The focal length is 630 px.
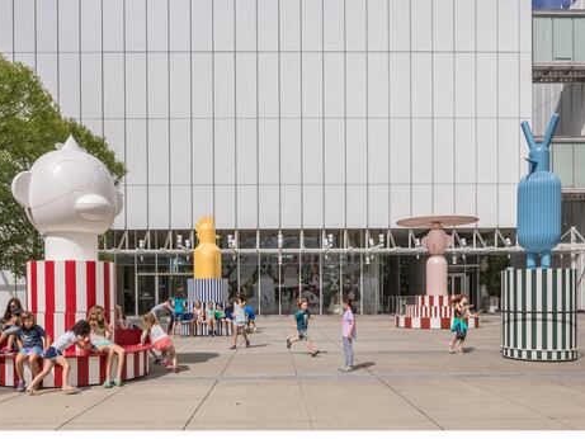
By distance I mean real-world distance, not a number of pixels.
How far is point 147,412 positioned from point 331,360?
6133 millimetres

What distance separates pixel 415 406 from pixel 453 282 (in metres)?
30.3

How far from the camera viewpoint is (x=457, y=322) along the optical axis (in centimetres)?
1473

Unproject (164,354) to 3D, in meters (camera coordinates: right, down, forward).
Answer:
(-2.66, 2.80, 12.91)

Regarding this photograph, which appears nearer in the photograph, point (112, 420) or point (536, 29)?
point (112, 420)

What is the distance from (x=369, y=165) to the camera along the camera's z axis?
113 feet

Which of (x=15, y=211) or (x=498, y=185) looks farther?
(x=498, y=185)

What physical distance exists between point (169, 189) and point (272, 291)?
26.0 ft

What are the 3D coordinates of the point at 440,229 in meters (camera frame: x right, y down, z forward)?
(6.02, 0.39, 25.65)

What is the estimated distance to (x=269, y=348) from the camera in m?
16.6

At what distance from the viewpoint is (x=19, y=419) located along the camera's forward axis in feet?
25.9

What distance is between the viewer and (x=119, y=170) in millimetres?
29305

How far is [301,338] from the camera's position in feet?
50.1

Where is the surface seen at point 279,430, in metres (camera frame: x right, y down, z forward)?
(-0.15, 2.41, 7.14)

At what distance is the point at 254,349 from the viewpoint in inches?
638

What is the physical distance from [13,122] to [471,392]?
16419mm

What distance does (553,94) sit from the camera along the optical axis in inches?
1654

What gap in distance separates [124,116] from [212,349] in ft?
68.8

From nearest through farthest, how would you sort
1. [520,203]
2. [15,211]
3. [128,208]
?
[520,203]
[15,211]
[128,208]

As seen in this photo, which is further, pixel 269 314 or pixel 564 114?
pixel 564 114

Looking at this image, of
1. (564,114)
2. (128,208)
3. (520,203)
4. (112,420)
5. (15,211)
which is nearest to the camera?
(112,420)

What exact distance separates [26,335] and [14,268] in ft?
43.1

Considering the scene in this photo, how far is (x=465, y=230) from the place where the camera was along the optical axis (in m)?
34.9
